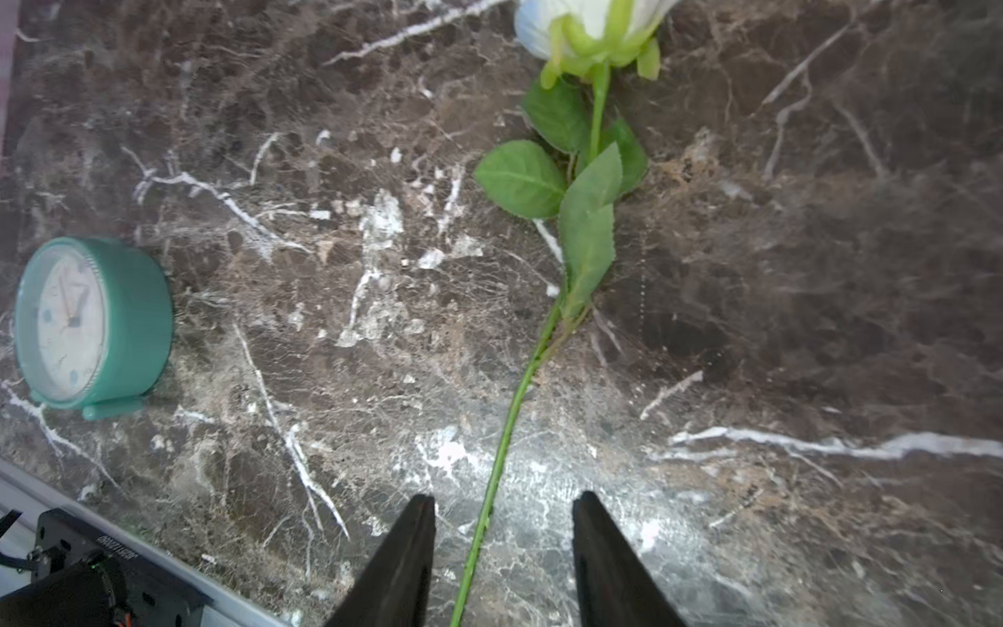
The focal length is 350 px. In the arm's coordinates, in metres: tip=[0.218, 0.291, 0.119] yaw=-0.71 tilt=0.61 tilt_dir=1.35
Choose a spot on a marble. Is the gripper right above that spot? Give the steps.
Marble: pixel (771, 397)
Where the gripper would land: (558, 425)
Error right in the image ~ 0.101 m
Error up in the image ~ 0.020 m
Image right, in the arm's axes = (cos(yaw), sin(yaw)) = (cos(-0.71), sin(-0.71)) = (0.758, -0.652)
Image up, in the arm's axes = (-sin(yaw), cos(yaw)) = (0.652, 0.758)
Move = error right * image right + error up * image up = 0.101 * (0.758, -0.652) + 0.020 * (0.652, 0.758) = (0.090, -0.051) m
Goal = tip + move = (0.218, 0.291) + (0.090, -0.051) = (0.308, 0.240) m
Length of the move = sqrt(0.090**2 + (-0.051)**2) = 0.103 m
Lined up (within 0.02 m)? 0.103 >= 0.02, so no
